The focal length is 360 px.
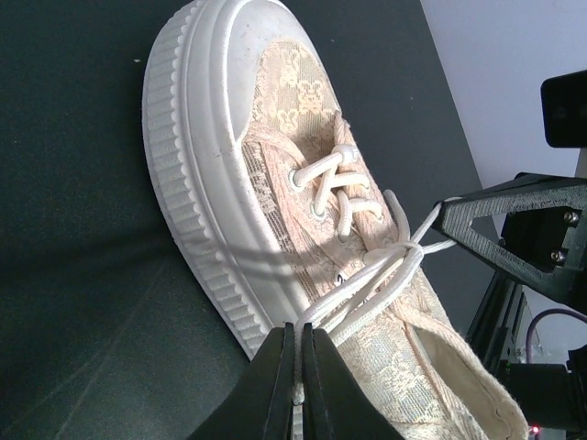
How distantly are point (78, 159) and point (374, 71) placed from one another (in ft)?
1.008

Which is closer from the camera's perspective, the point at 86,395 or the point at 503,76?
the point at 86,395

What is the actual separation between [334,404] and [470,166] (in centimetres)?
59.4

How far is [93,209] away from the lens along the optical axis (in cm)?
12.4

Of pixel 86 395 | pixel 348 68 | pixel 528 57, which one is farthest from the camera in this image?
pixel 528 57

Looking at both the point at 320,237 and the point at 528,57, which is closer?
the point at 320,237

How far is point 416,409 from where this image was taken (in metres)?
0.139

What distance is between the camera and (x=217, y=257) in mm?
129

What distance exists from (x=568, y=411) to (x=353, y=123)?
1.114 ft

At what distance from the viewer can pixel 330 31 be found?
0.302 meters

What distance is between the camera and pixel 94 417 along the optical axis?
11.0 centimetres

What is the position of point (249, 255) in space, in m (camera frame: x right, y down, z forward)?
(-0.015, 0.011, 0.126)

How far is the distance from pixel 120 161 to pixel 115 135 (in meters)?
0.011

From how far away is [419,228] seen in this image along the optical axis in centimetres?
18.8

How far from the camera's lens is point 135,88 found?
0.486 feet

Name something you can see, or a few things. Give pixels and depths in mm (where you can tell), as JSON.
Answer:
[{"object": "laces", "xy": [353, 289]}, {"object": "single half-knot", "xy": [410, 247], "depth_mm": 140}]

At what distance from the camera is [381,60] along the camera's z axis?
379 millimetres

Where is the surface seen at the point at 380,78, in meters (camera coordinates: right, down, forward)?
(0.087, -0.147, 0.363)
